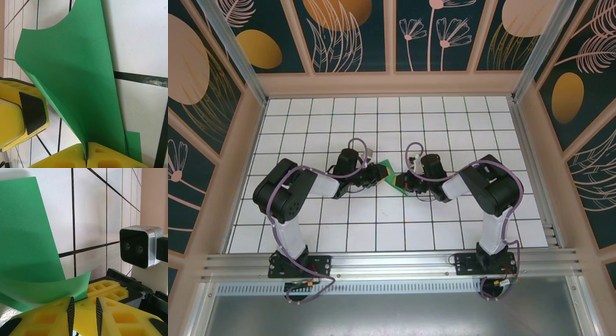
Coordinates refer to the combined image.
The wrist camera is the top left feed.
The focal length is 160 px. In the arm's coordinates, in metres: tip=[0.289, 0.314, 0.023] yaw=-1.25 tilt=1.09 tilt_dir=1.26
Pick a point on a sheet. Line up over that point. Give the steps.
Sheet: pixel (75, 77)
Going straight down, the gripper lands at: (103, 148)
Offset right in the picture ~ -0.013 m
Offset up in the picture ~ 0.049 m
Picture right, in the arm's axes = (cos(yaw), sin(yaw)) = (cos(-1.25), sin(-1.25)) = (0.315, -0.949)
Picture up, in the arm's axes = (-sin(yaw), cos(yaw)) = (0.949, 0.315)
Move = offset right * picture right + offset up * picture up = -0.013 * (0.315, -0.949) + 0.049 * (0.949, 0.315) = (0.042, 0.028) m
Target = tip + move = (0.289, 0.314) + (0.042, 0.028) = (0.331, 0.342) m
Distance to move = sqrt(0.042**2 + 0.028**2) = 0.050 m
Lined up before the move (within 0.02 m)? 0.050 >= 0.02, so no
